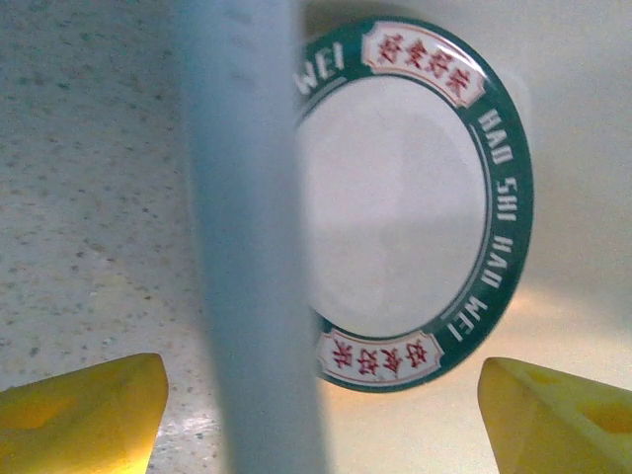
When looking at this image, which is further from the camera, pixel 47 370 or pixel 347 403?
pixel 347 403

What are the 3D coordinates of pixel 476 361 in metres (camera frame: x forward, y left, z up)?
(0.313, -0.131, -0.103)

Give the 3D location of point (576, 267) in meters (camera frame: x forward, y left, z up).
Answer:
(0.319, -0.218, -0.026)

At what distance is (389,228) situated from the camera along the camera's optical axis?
8.46 inches

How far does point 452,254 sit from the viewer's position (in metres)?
0.225

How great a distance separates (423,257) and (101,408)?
7.24 inches

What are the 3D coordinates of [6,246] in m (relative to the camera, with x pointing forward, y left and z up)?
(0.170, 0.139, -0.004)

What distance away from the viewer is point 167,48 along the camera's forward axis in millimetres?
194

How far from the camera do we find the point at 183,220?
0.204 metres

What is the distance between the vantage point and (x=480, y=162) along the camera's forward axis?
22.2 centimetres

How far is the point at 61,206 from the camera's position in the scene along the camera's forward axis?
0.179 metres

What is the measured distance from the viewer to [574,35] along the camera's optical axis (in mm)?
282

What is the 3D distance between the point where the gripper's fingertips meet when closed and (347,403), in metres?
0.186

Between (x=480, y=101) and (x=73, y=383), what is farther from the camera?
(x=480, y=101)

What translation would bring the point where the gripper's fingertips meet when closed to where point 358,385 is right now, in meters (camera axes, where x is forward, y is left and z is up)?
(0.093, -0.020, -0.038)

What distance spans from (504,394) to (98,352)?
18.6 centimetres

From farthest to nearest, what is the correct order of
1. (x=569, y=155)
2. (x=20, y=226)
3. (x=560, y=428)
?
(x=569, y=155) → (x=20, y=226) → (x=560, y=428)

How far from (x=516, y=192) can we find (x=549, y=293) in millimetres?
147

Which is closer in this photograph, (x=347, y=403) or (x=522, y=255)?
(x=522, y=255)

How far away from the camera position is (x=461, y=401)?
0.310 metres

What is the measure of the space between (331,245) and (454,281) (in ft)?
0.253

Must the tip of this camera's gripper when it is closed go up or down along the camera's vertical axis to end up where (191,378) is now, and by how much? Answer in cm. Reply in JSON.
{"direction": "down", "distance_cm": 4.4}

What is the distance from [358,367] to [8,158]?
188 mm

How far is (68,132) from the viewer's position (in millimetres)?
178

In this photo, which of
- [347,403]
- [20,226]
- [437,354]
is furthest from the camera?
[347,403]

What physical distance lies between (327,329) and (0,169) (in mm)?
167

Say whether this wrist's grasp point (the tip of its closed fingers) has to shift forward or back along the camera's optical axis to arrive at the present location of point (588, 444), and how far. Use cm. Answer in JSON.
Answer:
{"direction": "back", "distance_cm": 3.6}
